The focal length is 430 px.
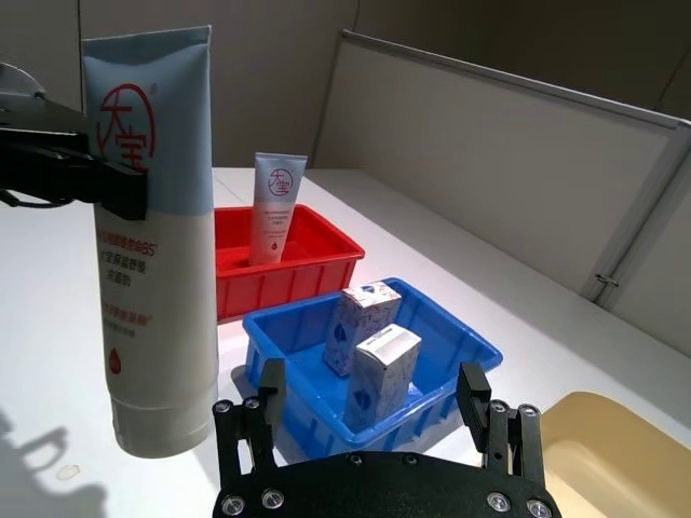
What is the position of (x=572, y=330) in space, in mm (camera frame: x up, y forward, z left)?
(-124, 738, -399)

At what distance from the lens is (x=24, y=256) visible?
0.54m

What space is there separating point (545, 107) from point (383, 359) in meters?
0.76

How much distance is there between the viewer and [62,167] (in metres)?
0.16

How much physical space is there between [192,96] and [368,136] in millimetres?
1161

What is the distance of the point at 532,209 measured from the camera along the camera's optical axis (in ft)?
3.06

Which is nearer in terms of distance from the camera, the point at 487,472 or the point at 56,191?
the point at 487,472

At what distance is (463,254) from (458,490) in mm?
842

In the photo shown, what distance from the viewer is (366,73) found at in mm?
1236

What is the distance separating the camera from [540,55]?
236.3 cm

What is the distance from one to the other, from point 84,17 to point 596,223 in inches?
57.29

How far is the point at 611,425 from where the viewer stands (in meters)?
0.45

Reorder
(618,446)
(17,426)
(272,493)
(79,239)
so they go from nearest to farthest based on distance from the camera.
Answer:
1. (272,493)
2. (17,426)
3. (618,446)
4. (79,239)

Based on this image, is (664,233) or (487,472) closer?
(487,472)

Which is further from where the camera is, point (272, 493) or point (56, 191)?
point (56, 191)

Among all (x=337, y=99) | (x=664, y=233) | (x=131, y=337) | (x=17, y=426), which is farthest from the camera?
(x=337, y=99)

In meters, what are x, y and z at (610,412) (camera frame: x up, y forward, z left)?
(-0.161, 0.443, -0.280)

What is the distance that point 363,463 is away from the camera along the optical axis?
0.12m

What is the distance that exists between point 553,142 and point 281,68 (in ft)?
3.82

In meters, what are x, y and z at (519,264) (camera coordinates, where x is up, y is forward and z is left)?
(-0.011, 0.947, -0.393)

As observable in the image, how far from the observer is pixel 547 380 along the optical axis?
1.940 feet

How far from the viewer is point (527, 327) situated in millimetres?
707

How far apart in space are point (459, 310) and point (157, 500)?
1.692 feet
